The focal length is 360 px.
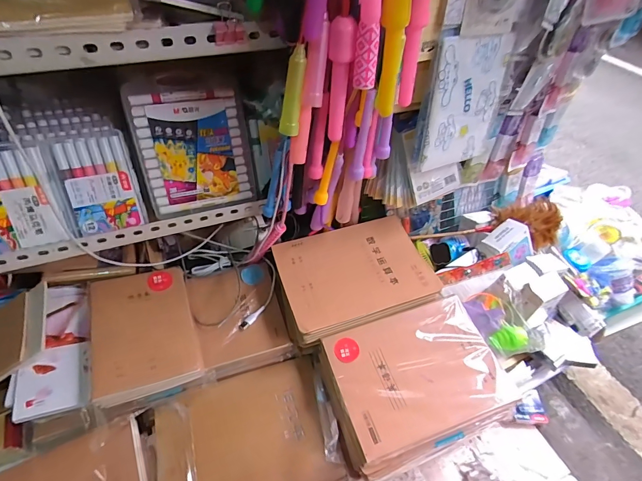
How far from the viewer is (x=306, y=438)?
549 millimetres

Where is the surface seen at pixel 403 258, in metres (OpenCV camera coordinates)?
(0.154, 0.034, 0.669)

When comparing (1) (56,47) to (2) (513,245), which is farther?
(2) (513,245)

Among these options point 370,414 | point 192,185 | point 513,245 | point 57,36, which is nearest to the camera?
point 57,36

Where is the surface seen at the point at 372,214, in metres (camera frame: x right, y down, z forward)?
(0.110, -0.054, 0.761)

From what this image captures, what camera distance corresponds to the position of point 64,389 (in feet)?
1.68

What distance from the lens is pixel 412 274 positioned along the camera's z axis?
64.6 cm

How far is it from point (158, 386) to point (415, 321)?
1.350 ft

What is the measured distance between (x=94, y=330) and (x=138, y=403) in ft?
0.43

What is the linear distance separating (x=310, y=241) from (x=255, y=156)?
0.18 m

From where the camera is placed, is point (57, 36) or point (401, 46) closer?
point (57, 36)

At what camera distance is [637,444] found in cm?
109.9

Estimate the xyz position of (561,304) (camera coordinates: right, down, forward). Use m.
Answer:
(0.506, 0.136, 0.759)

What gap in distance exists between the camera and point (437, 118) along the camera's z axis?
549mm

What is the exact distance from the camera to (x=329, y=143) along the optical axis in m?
0.51

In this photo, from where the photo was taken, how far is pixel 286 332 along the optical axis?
2.070ft

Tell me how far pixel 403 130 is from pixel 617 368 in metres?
1.29

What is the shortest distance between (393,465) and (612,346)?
1247mm

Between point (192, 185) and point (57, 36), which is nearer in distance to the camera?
point (57, 36)

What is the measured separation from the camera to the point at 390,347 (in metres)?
0.58

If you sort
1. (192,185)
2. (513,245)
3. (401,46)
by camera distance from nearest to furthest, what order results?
1. (401,46)
2. (192,185)
3. (513,245)

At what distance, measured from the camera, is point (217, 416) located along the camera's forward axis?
0.56m

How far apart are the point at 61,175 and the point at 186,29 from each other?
0.28 m
